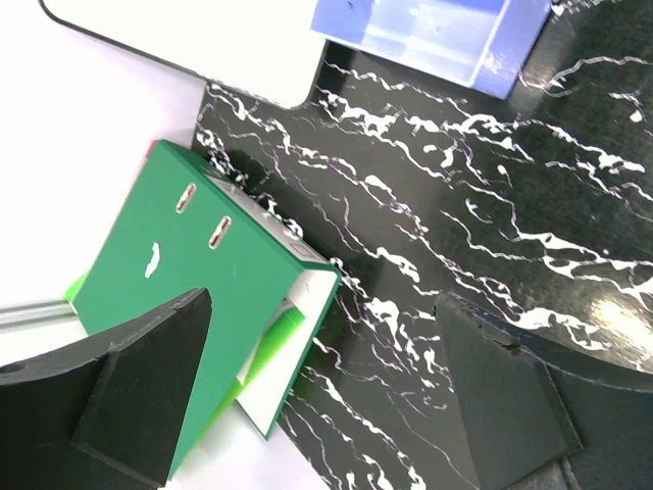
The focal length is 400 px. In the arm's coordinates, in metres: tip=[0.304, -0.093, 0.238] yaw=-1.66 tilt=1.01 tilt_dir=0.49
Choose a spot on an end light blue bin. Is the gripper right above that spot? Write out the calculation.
End light blue bin: pixel (472, 43)
Going straight down, the gripper lands at: (510, 259)
Gap right in the image ≈ -0.035 m
Gap up in the image ≈ 0.177 m
Image right, in the arm's axes = (cos(yaw), sin(yaw)) = (cos(-1.66), sin(-1.66)) = (-0.089, -0.996)
Image up, in the arm's axes = (-sin(yaw), cos(yaw)) = (0.996, -0.089)
Move = gap right · image right + gap up · image up = -0.035 · (-0.089, -0.996) + 0.177 · (0.996, -0.089) = (0.179, 0.019) m
New position = tip + move = (0.304, -0.093) + (0.179, 0.019) = (0.483, -0.074) m
Distance to move = √(0.179² + 0.019²) = 0.180 m
Lined up (within 0.02 m)? 0.180 ≥ 0.02, so no
